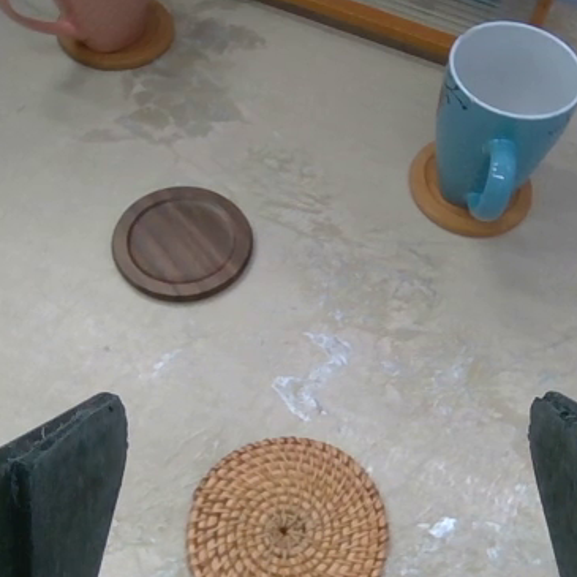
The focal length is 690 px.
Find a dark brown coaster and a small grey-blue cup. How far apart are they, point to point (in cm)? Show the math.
Dark brown coaster: at (185, 233), depth ≈ 44.9 cm
Small grey-blue cup: at (516, 79), depth ≈ 43.7 cm
Offset across the image ≈ 23.4 cm
Depth offset = 44.9 - 43.7 = 1.2 cm
Straight-line distance = sqrt(offset across the image^2 + depth offset^2) = sqrt(23.4^2 + 1.2^2) = 23.4 cm
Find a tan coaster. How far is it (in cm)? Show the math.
Pixel: (286, 520)
Edges: (187, 539), (388, 539)
Size in pixels = 388 - 187 = 201 px
Real size ≈ 10.6 cm
Distance = focal length * real size / size in pixels = 690 * 10.6 / 201 = 36.4 cm
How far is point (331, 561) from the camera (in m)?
0.359
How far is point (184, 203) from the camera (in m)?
0.461
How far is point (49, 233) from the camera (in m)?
0.446
